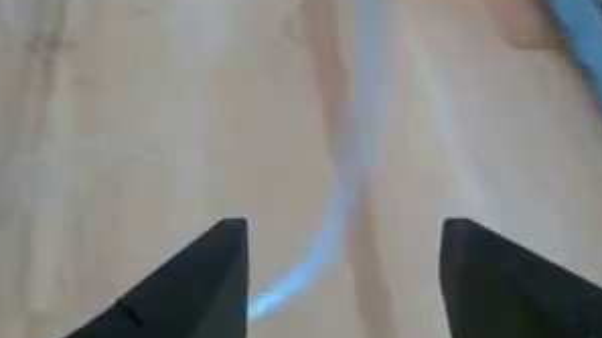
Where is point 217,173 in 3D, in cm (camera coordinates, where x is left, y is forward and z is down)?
(2.7, 21.2, 0.1)

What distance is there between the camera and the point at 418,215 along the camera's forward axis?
21.5 cm

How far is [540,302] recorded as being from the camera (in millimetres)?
75

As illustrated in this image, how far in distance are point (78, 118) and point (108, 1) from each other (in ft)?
0.197

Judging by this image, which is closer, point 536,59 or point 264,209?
point 264,209

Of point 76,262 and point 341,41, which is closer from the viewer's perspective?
point 76,262

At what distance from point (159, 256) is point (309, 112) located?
0.248 feet

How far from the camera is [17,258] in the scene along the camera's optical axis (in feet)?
0.604

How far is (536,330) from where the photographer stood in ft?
0.247

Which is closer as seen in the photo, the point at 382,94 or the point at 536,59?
the point at 382,94

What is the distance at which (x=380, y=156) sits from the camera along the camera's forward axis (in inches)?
8.95

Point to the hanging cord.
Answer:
(365,75)

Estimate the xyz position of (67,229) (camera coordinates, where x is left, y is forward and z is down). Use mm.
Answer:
(68, 192, 18)

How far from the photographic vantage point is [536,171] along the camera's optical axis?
0.235 metres

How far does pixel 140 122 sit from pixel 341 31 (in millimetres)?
91

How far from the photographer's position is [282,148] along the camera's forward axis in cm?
22.2

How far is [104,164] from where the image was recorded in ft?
0.679
